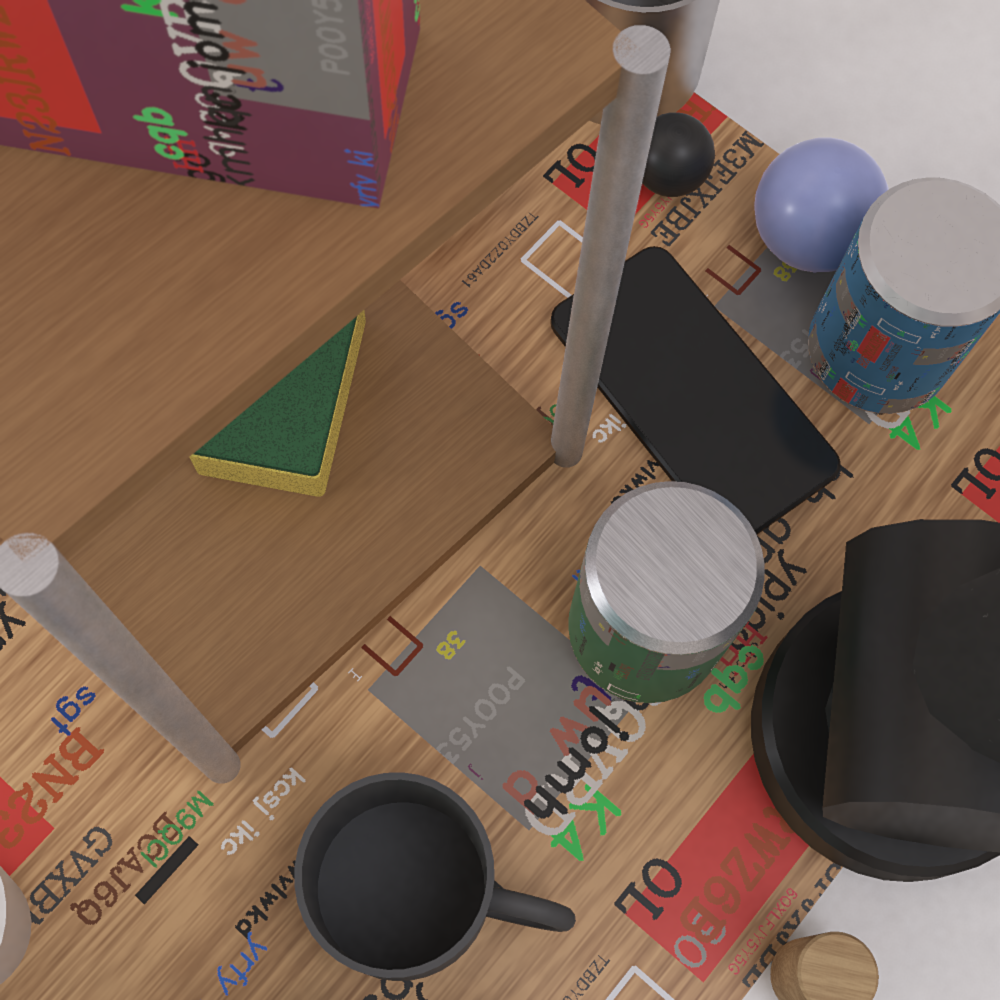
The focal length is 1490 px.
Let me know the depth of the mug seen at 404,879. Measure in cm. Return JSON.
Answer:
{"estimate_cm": 66.9}
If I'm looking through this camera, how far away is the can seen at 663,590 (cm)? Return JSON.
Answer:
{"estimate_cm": 60.5}
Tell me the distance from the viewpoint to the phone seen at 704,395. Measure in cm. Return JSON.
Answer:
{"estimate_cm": 74.4}
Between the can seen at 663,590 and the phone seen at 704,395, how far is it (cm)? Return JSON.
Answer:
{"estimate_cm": 16.9}
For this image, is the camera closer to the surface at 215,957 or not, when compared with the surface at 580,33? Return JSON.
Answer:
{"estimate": false}
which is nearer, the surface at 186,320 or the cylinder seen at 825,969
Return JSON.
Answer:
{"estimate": "surface at 186,320"}
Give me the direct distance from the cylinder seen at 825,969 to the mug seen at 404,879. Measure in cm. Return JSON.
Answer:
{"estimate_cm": 18.7}
